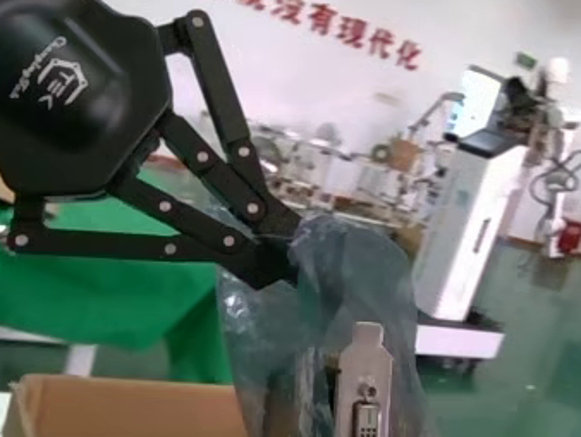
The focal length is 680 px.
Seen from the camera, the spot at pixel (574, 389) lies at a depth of 342 cm.
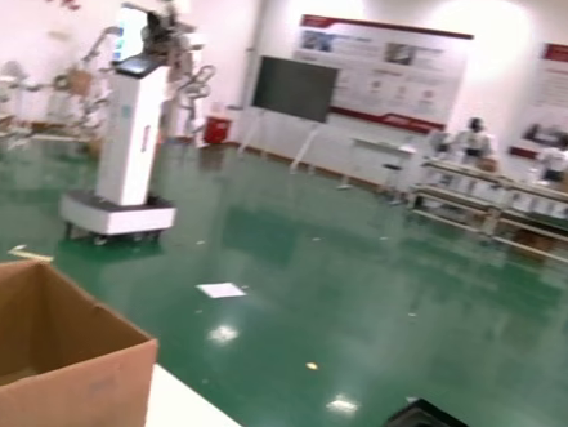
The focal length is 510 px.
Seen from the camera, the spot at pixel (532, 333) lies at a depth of 346 cm.
